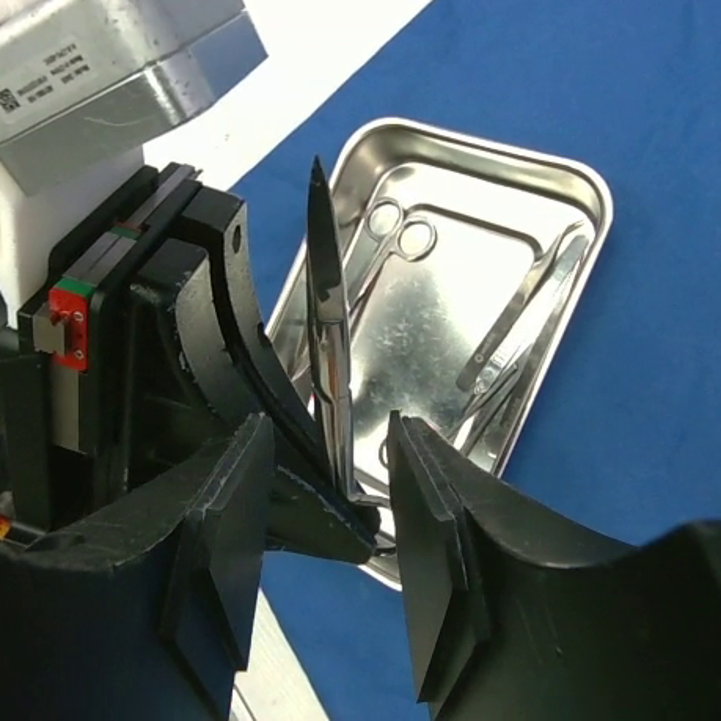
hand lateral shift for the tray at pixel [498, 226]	103 mm to the right
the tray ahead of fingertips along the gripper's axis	207 mm
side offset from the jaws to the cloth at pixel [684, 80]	196 mm to the right
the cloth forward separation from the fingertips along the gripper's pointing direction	241 mm
